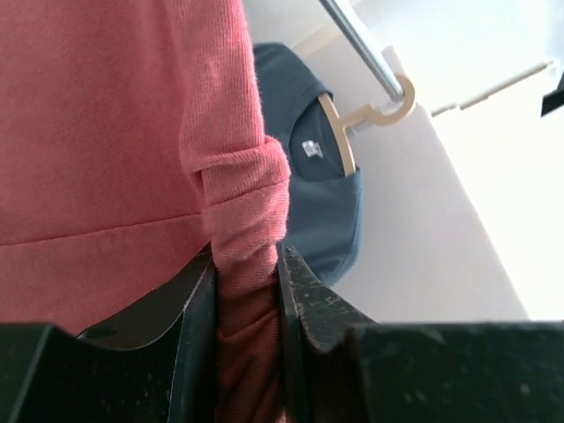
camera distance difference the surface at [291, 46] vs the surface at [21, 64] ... 70 cm
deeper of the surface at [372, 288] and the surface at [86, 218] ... the surface at [372, 288]
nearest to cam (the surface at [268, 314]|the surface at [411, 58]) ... the surface at [268, 314]
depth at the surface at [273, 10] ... 75 cm
